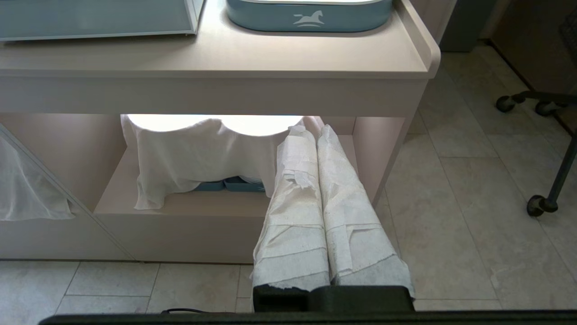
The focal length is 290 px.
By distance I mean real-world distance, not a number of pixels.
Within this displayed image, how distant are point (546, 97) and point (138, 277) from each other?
2.14 m

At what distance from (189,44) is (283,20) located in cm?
17.6

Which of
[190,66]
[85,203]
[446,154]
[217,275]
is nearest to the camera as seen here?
[190,66]

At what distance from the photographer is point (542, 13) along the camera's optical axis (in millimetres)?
1738

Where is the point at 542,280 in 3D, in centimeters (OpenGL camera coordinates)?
(100.6, -46.4, -114.2)

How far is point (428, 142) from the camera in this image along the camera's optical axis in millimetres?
1547

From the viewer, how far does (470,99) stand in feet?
5.76

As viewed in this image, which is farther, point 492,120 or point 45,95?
point 492,120

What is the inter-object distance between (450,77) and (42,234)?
2224 mm

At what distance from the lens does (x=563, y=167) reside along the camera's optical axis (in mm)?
1189

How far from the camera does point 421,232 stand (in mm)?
1246

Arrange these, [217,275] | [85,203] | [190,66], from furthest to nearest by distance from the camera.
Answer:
[217,275] → [85,203] → [190,66]

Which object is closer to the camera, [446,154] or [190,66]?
[190,66]

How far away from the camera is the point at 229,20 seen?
582mm

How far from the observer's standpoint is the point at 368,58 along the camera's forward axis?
0.49 m

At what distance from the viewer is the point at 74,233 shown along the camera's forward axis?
965mm

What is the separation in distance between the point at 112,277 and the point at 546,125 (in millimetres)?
2307

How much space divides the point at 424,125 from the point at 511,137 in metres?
0.47

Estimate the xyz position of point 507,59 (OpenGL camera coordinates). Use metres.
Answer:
(1.537, 0.722, -2.031)

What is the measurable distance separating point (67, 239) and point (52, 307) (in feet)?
0.96

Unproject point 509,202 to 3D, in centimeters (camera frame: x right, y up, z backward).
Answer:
(102.4, -18.5, -134.2)

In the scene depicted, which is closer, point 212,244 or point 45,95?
point 45,95

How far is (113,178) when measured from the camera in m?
0.94
